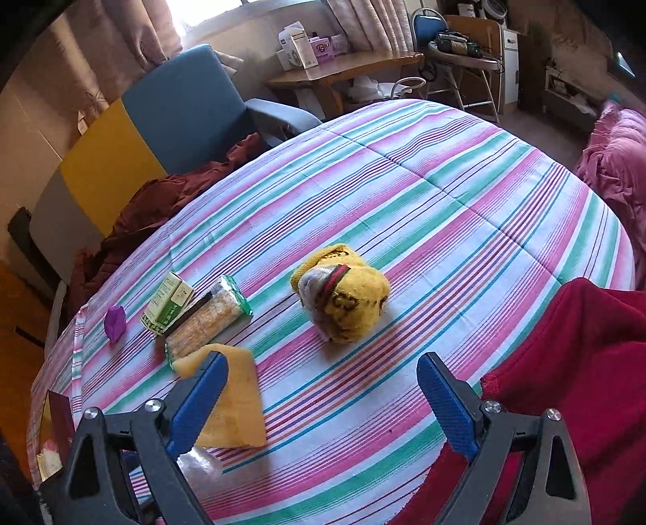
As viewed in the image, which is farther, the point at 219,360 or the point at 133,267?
the point at 133,267

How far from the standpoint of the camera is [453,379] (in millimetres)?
84

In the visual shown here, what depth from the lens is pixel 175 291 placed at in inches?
9.73

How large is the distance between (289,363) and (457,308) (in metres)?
0.141

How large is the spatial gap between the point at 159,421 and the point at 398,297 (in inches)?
7.13

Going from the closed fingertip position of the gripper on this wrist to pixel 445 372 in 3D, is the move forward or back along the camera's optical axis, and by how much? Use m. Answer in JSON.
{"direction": "back", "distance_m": 0.040}

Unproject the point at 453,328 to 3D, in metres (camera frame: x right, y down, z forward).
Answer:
(0.099, 0.034, 0.167)

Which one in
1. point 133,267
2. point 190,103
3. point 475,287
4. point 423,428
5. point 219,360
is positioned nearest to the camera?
point 219,360

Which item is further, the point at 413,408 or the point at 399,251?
the point at 399,251

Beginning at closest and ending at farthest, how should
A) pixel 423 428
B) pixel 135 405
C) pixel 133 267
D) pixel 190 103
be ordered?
pixel 423 428
pixel 135 405
pixel 133 267
pixel 190 103

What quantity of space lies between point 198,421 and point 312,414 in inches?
4.17

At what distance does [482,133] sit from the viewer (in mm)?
282

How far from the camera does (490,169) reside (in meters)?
0.238

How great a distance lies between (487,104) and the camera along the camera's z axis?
1034mm

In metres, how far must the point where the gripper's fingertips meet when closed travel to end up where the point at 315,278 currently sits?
0.053

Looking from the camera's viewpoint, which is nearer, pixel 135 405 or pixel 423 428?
pixel 423 428

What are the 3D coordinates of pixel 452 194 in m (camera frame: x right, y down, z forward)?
(0.144, -0.098, 0.235)

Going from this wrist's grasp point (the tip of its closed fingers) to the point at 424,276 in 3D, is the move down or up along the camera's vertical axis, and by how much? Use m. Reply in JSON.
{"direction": "up", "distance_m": 0.042}

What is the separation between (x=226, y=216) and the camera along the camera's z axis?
0.329 metres

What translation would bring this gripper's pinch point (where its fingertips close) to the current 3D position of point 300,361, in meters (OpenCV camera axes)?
(-0.018, 0.026, 0.062)

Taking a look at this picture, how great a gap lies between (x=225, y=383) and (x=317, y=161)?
324 mm

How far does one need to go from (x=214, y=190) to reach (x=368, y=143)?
0.267 metres

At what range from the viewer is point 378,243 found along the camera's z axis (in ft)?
0.752

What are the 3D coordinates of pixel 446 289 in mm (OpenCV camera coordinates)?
(102, 5, 185)

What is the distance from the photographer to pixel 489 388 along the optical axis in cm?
11.7

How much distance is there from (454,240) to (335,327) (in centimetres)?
13.9

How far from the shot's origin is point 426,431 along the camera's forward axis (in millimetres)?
135
